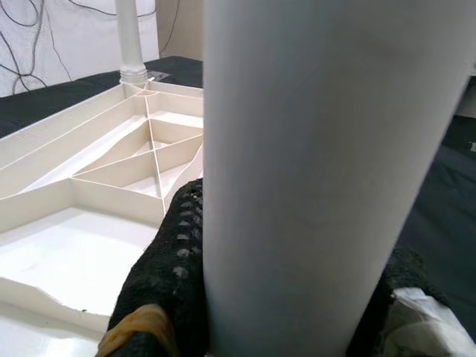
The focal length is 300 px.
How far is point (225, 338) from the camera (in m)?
0.060
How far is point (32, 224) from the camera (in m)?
0.231
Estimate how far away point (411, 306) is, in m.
0.055
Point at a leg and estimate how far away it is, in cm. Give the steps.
Pixel: (312, 170)
Edges: (204, 178), (423, 178)
Size in the image = 423 - 204 = 219 px
Real size ≈ 4.1 cm
Depth = focal length × real size / size in the image = 300 × 4.1 / 219 = 5.6 cm
